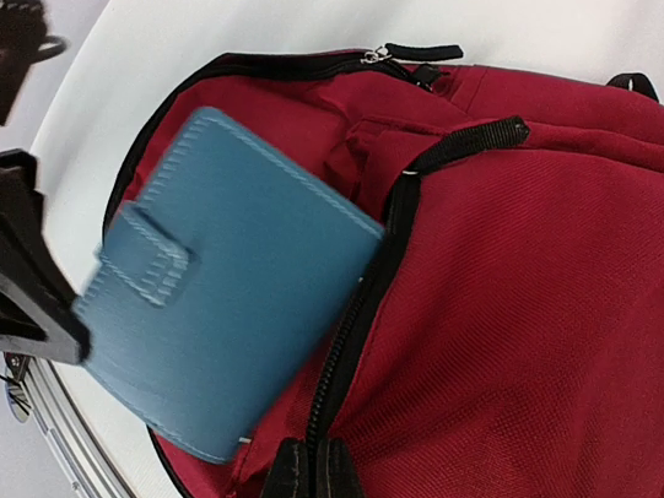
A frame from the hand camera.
Camera distance of pixel 27,92? Report lengths in m. Return JSON.

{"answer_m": 0.509}

Estimate the distance that separates pixel 172,402 and the case at 220,301. Report lengths in m. Return JSON.

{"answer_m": 0.042}

Which of the case at 220,301 or pixel 25,95 is the shorter distance from the camera? Return JSON.

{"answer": "case at 220,301"}

From the camera, how far is pixel 172,402? Report lengths in m. Return JSON.

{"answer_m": 0.133}

Looking at this photo, what's the depth of pixel 216,26? Report lengths in m. Return JSON.

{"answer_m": 0.391}

Which of pixel 155,217 and pixel 64,185 is at the front, depth-wise? Return JSON.

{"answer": "pixel 155,217"}

Let me know the depth of pixel 115,490. Report lengths in m. Return JSON.

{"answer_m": 0.387}

